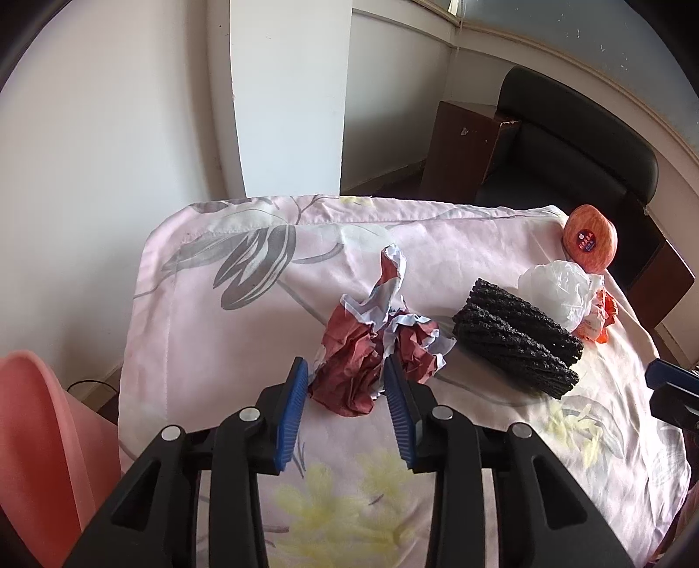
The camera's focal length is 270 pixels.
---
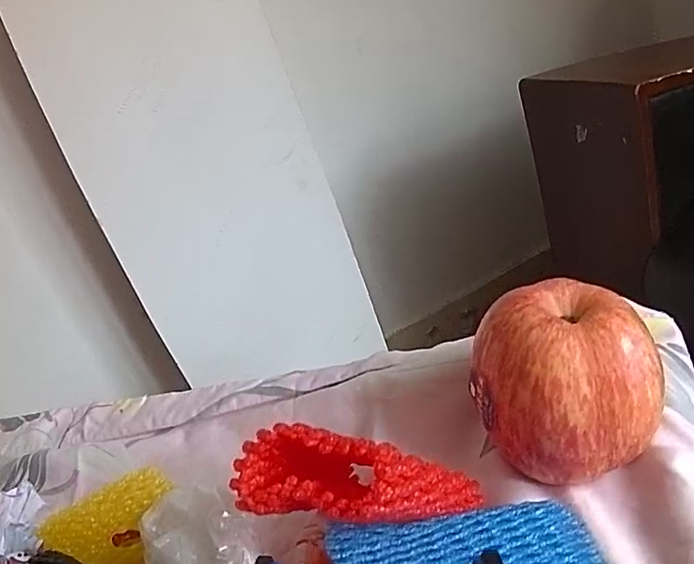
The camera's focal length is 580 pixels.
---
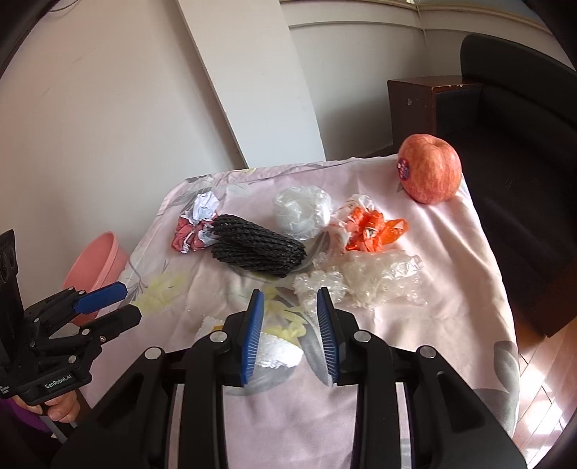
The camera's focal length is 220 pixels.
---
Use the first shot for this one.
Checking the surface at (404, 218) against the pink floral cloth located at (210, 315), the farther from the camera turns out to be the surface at (404, 218).
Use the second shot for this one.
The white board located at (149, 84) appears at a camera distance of 60 cm.
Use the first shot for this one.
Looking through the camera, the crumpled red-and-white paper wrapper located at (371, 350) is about 13 cm away.
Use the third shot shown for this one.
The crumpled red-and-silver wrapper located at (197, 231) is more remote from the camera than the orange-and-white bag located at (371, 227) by 9 cm.
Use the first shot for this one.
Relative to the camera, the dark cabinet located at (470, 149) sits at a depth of 58 cm.
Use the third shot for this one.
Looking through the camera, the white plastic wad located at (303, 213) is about 21 cm away.
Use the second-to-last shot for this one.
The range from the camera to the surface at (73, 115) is 57 cm.
